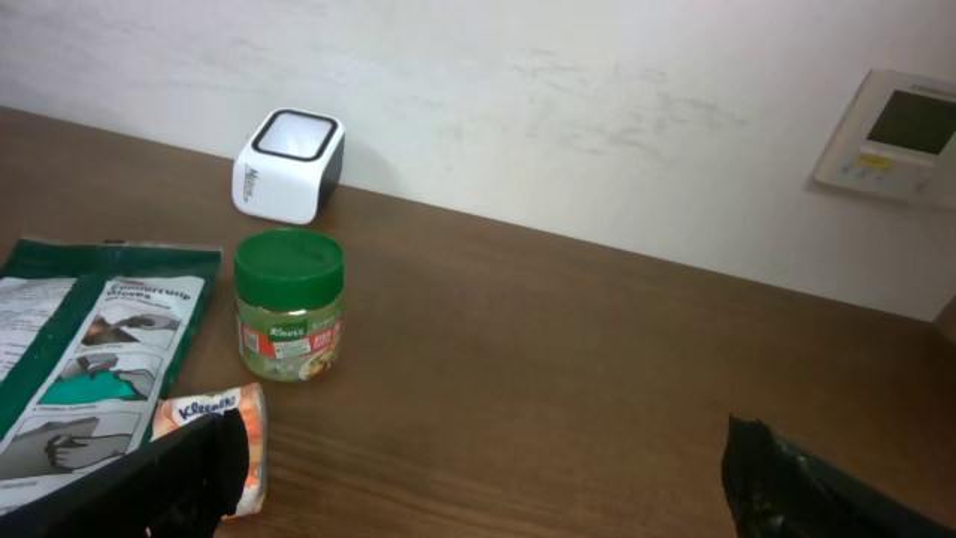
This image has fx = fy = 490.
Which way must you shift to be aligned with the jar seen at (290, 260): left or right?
Left.

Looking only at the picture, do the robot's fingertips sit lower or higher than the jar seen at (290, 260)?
Lower.

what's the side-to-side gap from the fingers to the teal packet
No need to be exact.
26 centimeters left.

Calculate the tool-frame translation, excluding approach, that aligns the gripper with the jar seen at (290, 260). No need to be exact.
12 centimeters left, 5 centimeters down.

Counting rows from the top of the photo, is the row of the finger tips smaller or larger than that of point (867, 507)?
Smaller.

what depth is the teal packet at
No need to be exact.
Roughly 33 centimeters.

